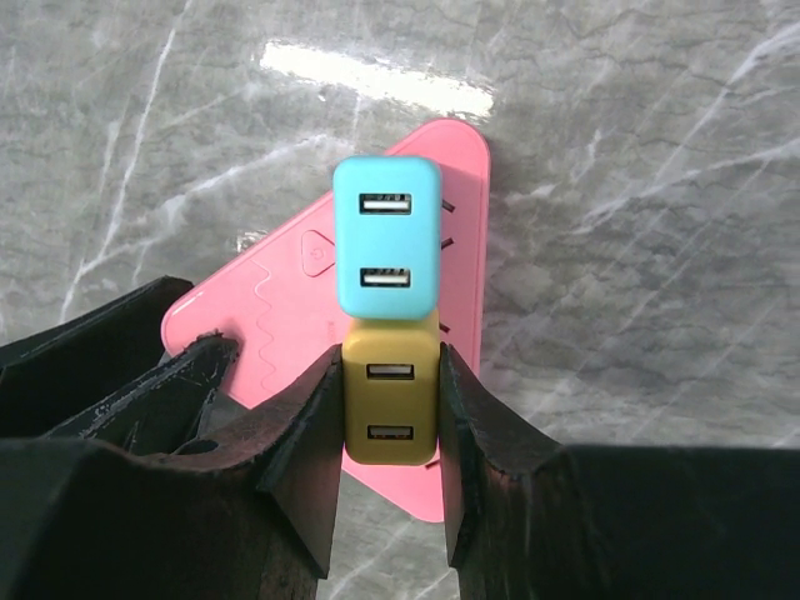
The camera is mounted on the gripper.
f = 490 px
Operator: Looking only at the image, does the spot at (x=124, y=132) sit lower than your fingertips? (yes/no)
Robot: No
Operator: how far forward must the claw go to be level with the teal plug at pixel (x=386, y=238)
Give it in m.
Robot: 0.006 m
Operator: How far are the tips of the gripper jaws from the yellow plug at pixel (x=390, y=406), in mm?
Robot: 24 mm
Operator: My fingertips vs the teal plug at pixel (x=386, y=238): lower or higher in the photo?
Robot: Lower
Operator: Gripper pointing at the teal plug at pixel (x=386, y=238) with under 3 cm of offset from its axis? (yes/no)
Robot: No
